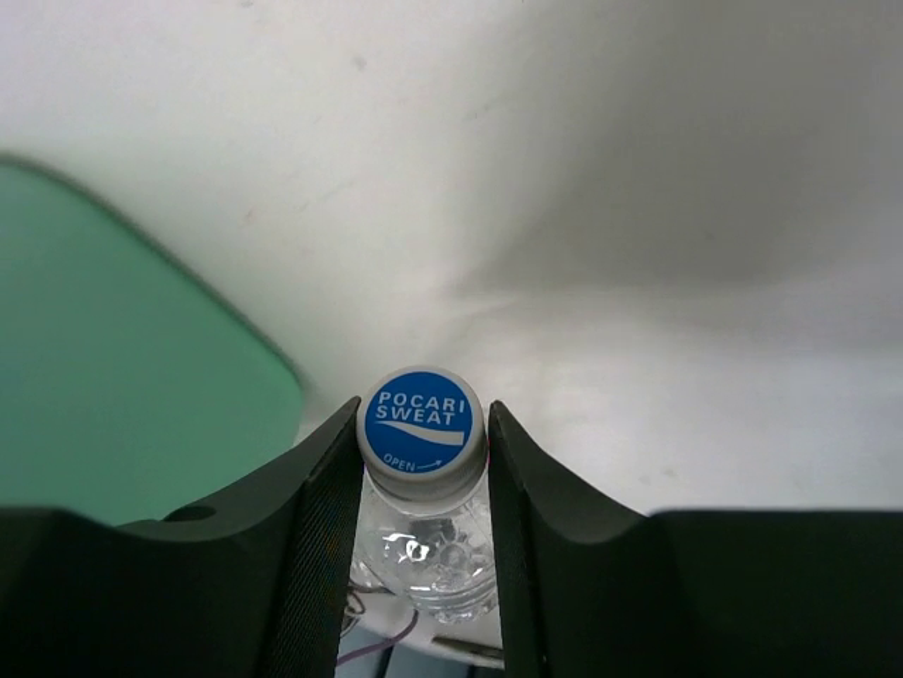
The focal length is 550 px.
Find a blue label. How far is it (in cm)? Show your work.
Pixel: (418, 420)
Edge pixels: (381, 459), (456, 384)
Size in pixels = √((456 − 381)² + (459 − 384)²) = 106 px
Physical size ≈ 2.5 cm
Distance from the camera = focal length × physical size / size in pixels = 550 × 2.5 / 106 = 13.0 cm
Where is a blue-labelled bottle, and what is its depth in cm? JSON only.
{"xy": [431, 466], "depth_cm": 12.1}
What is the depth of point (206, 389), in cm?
22.0
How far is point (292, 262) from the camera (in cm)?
20.5
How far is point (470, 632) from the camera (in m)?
0.721
